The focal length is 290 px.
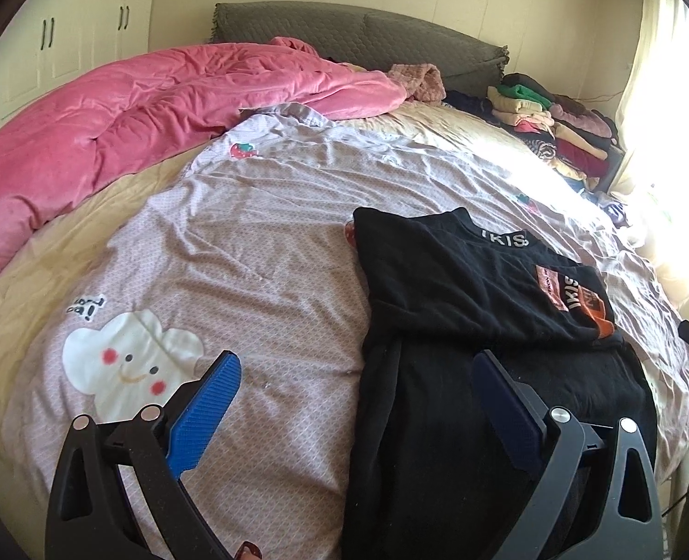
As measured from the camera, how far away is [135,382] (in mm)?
158

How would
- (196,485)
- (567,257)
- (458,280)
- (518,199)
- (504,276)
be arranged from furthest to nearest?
(518,199)
(567,257)
(504,276)
(458,280)
(196,485)

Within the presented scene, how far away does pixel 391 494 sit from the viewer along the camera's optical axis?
0.417 ft

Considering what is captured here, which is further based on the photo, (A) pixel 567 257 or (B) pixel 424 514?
(A) pixel 567 257

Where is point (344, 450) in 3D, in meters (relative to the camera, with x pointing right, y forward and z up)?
(-0.001, 0.149, -0.102)

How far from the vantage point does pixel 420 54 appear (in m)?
1.431

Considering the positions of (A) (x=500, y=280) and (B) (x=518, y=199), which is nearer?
(A) (x=500, y=280)

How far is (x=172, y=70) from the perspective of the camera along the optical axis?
572 millimetres

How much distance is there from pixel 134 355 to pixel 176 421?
0.163 m

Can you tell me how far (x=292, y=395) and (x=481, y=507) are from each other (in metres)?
0.151

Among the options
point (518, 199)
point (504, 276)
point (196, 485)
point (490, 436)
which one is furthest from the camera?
point (518, 199)

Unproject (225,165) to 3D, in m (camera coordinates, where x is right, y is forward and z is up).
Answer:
(-0.194, 0.408, 0.184)

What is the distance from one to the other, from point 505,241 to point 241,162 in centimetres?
42.0

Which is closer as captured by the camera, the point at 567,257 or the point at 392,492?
the point at 392,492

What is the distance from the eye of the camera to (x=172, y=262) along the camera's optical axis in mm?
248

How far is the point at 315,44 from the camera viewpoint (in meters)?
1.419

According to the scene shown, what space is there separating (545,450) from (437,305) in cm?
17.9

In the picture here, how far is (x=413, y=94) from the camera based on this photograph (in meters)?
1.354

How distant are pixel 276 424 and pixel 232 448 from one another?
1.26 inches

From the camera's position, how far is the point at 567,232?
448 millimetres

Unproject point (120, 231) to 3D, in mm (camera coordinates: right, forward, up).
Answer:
(-241, 233, 51)

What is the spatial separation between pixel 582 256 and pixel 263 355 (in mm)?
542

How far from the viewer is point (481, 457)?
0.491 ft
